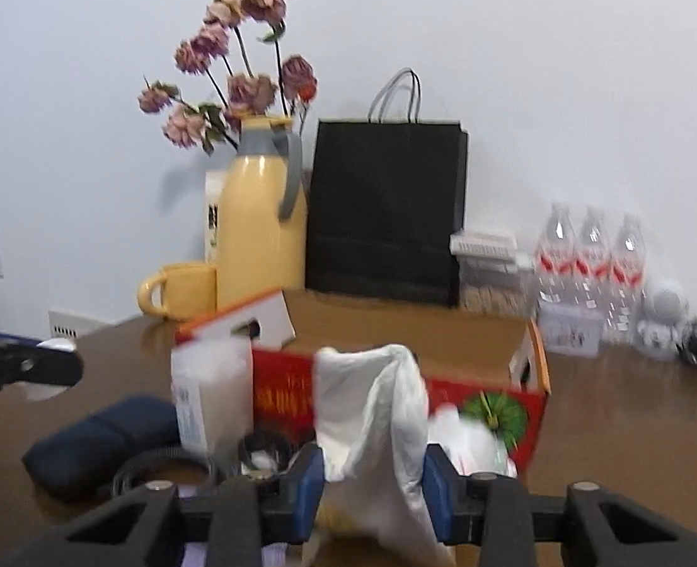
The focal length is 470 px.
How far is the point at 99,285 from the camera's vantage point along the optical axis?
1177 mm

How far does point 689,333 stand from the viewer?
2.108 feet

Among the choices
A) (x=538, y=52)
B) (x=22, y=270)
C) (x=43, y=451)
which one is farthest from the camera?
(x=22, y=270)

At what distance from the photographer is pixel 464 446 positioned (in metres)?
0.227

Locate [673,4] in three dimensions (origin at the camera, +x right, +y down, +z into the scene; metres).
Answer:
(0.577, -0.546, 0.594)

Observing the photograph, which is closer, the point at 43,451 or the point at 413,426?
the point at 413,426

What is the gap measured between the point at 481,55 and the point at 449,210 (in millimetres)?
317

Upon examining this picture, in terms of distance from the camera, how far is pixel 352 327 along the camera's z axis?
59.9 cm

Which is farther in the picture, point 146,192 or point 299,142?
point 146,192

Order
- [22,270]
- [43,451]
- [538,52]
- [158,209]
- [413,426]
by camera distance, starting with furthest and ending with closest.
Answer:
[22,270] → [158,209] → [538,52] → [43,451] → [413,426]

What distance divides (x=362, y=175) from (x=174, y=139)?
0.324 m

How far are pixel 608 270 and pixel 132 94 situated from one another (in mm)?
1143

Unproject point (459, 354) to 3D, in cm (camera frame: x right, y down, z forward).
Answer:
(13.6, 8.5, 56.0)

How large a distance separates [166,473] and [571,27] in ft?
2.905

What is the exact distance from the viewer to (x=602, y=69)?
67.6 cm

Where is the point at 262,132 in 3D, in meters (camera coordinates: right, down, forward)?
(-0.129, -0.229, 0.672)

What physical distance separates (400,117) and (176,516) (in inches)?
32.78

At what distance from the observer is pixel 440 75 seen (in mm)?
786

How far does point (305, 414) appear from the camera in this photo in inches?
14.98

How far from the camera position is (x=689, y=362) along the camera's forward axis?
2.064 feet

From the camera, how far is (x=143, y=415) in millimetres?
339

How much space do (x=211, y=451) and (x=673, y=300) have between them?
2.332 ft

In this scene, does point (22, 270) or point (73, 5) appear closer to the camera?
point (73, 5)
